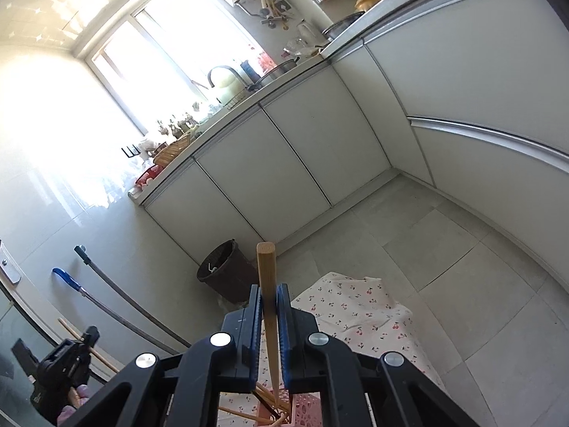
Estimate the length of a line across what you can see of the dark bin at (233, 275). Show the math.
Actual span ~ 21.7 cm
Opposite edges: (217, 292), (243, 255)
Span in the image = sqrt((243 - 217)**2 + (292 - 255)**2) = 45 px
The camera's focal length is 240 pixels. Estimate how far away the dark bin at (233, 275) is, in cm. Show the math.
Depth = focal length * actual span / span in the image = 240 * 21.7 / 45 = 115.7 cm
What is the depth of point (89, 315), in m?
0.587
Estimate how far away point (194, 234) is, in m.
1.275
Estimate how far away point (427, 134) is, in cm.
63.5
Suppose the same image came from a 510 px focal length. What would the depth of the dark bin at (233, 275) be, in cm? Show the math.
Depth = focal length * actual span / span in the image = 510 * 21.7 / 45 = 245.9 cm
